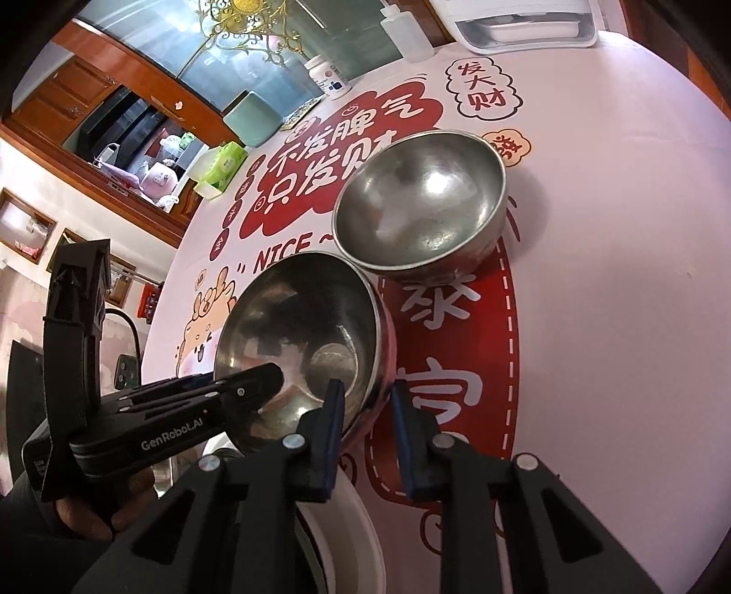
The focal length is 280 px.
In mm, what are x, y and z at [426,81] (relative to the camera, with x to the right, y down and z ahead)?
(88, -343, 297)

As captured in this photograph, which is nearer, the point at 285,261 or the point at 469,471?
the point at 469,471

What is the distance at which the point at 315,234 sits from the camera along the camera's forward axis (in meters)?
0.275

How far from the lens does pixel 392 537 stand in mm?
134

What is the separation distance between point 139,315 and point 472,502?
1700 millimetres

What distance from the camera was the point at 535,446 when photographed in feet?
0.380

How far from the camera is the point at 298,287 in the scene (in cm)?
17.3

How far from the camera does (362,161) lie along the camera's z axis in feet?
0.935

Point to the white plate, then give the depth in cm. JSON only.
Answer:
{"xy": [338, 539], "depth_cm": 12.6}

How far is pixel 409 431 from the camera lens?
0.084 meters

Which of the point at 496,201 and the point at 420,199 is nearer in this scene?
the point at 496,201

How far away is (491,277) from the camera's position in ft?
0.536

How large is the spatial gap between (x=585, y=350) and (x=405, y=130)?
285 mm

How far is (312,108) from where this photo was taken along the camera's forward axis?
478 millimetres

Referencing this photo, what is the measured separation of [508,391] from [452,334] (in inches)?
1.96

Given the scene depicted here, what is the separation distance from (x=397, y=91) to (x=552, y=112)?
24.7 cm

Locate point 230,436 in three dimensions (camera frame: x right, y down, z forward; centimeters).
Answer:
(-7.8, 6.9, 13.5)
